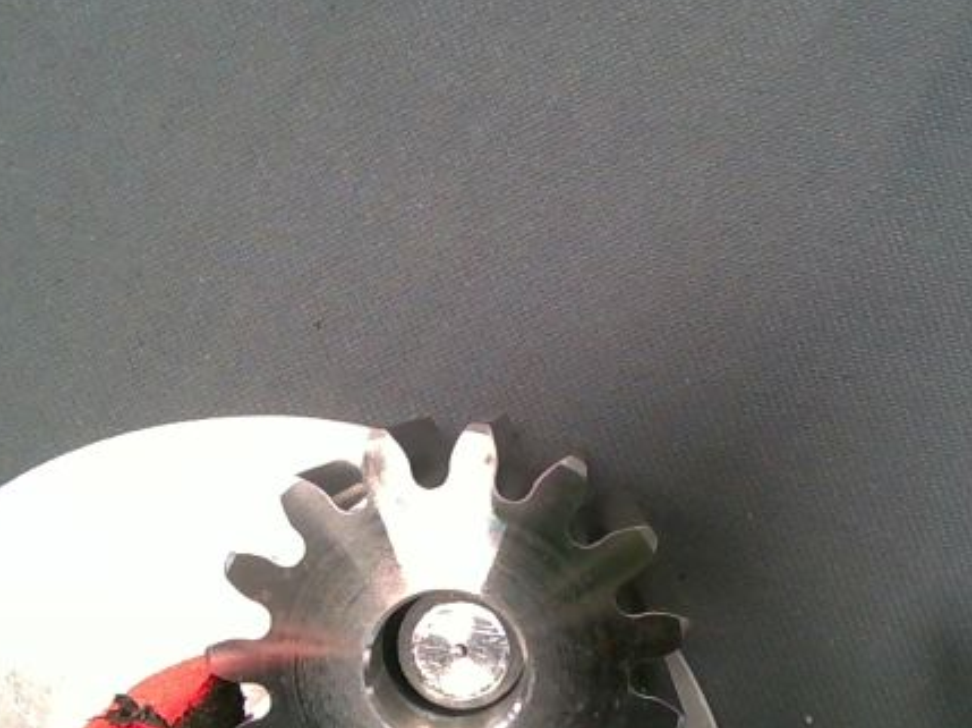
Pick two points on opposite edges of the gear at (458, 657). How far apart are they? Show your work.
Real size ≈ 4.5 cm
Opposite edges: (214, 646), (664, 668)
Size in pixels = √((664 - 214)² + (668 - 646)²) = 451 px
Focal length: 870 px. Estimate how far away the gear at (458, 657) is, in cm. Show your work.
Depth = focal length · real size / size in pixels = 870 · 4.5 / 451 = 8.7 cm
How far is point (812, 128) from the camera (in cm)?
12.7
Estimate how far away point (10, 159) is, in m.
0.124
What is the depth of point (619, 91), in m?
0.125
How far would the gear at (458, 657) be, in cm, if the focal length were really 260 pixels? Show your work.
Depth = focal length · real size / size in pixels = 260 · 4.5 / 451 = 2.6 cm
